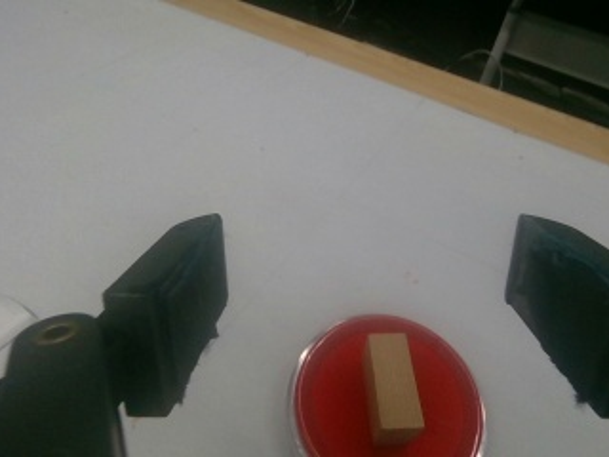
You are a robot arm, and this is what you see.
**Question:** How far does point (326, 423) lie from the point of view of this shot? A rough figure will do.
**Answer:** 16 centimeters

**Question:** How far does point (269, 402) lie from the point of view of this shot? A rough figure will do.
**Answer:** 18 centimeters

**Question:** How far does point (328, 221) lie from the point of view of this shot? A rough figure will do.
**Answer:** 25 centimeters

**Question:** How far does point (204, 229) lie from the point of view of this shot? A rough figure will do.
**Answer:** 9 centimeters

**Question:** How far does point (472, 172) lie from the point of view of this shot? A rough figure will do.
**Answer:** 28 centimeters

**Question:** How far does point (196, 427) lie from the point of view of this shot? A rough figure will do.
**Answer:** 17 centimeters

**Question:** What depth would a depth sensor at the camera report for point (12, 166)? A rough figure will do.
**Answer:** 27 centimeters

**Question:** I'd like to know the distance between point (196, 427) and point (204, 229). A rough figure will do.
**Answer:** 12 centimeters

